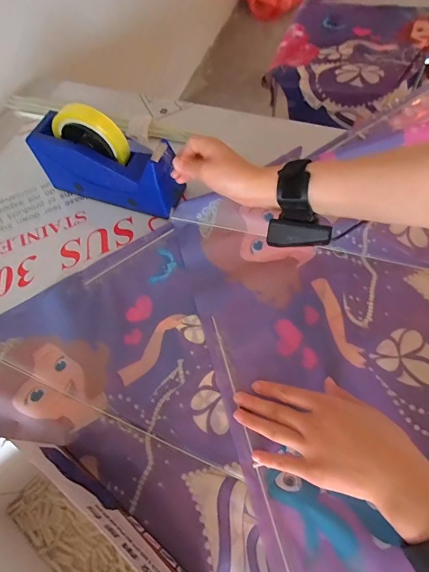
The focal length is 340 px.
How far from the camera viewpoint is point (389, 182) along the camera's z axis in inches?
12.19

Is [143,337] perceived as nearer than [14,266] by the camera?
Yes

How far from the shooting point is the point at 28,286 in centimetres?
46.3

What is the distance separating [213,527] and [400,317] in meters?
0.305

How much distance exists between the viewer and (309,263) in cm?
44.8

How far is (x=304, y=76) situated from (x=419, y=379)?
60.0 centimetres

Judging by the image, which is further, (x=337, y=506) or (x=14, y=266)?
(x=14, y=266)

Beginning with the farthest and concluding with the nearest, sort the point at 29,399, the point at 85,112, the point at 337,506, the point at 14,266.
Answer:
the point at 14,266 → the point at 85,112 → the point at 29,399 → the point at 337,506

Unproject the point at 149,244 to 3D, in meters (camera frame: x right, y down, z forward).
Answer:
(-0.090, -0.058, 0.475)

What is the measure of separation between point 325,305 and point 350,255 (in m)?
0.081

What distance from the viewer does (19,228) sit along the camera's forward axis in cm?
51.3

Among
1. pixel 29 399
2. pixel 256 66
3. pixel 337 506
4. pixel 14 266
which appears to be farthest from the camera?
pixel 256 66

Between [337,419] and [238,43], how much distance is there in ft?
6.412

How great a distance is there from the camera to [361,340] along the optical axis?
1.303 feet

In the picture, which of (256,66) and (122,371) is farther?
(256,66)

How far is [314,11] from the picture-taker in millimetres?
761

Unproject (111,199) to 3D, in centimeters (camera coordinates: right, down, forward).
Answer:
(-15.1, -12.8, 50.1)

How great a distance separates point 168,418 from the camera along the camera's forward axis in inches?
14.73

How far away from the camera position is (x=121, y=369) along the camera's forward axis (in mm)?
397

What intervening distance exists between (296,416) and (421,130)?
41.5 cm

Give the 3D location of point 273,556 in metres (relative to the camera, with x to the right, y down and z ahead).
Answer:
(0.054, 0.248, 0.312)

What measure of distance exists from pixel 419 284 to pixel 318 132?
29.3 cm

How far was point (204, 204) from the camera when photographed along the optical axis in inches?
18.95
